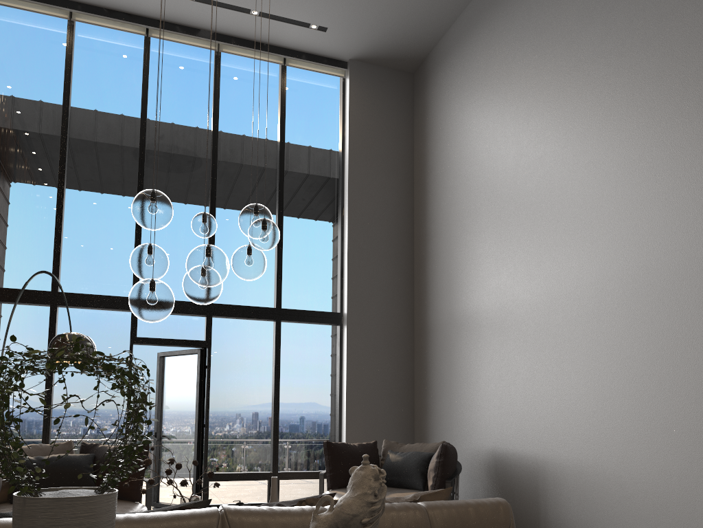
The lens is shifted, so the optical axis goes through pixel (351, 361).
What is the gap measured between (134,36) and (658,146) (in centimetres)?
630

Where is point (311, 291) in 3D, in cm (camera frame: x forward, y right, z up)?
(789, -53, 92)

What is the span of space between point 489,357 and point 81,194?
5.05m

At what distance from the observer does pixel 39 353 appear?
137cm

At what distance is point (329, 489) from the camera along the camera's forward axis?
243 inches

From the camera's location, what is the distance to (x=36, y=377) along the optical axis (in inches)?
264

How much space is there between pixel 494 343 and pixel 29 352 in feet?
17.5

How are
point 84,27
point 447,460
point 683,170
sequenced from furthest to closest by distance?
point 84,27, point 447,460, point 683,170

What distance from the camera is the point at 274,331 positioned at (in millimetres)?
7638

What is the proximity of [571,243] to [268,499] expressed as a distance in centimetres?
456

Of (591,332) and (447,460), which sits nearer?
(591,332)

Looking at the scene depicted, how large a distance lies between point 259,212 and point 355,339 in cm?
415

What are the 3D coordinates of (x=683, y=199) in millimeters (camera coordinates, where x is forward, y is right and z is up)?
(4099, 2265, 1105)

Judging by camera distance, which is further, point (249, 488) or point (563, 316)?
point (249, 488)

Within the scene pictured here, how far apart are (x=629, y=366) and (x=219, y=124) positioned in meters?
5.82

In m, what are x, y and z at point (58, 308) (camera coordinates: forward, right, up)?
(6.82, -3.33, 0.61)

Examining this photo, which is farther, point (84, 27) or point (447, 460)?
point (84, 27)

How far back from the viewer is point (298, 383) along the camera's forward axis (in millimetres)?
7715

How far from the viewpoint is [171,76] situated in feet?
24.7

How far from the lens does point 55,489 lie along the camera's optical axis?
1448 mm

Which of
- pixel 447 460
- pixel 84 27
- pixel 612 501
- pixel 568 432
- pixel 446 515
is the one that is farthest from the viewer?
pixel 84 27

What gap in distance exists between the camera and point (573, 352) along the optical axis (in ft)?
16.6

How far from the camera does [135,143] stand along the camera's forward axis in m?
7.31
